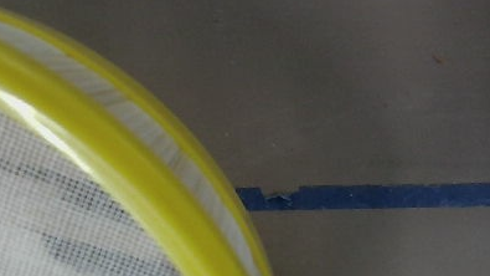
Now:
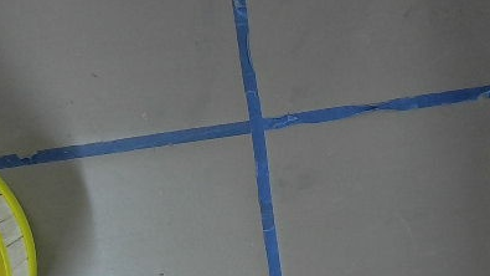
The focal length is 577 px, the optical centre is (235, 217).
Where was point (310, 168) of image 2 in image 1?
out of view
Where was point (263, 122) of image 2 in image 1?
out of view
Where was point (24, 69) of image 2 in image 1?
[309, 29]
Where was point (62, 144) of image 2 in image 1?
[350, 180]
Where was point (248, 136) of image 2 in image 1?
out of view
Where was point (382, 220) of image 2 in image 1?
out of view
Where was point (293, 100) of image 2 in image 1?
out of view
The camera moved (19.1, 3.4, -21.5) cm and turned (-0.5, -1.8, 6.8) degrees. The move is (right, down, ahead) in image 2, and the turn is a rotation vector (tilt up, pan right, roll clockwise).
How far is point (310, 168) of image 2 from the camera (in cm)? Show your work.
Same point in image 1: out of view, so can't triangulate
Depth ≈ 46.1 cm
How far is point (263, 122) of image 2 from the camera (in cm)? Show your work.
Same point in image 1: out of view, so can't triangulate
Depth ≈ 45.4 cm
